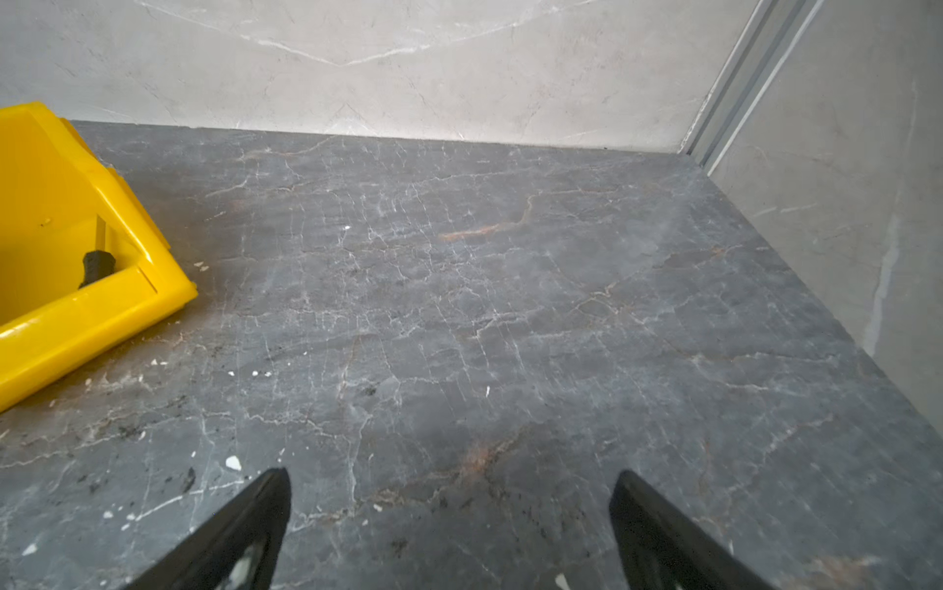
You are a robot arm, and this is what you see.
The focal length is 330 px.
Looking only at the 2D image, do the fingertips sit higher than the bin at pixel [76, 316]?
No

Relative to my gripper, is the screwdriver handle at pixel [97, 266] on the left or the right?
Left

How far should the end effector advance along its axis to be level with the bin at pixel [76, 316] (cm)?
8.4 centimeters

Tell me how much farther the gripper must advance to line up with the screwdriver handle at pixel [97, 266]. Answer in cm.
13.7 centimeters

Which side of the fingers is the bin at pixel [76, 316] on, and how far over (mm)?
190 millimeters left

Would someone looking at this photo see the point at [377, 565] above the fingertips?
No

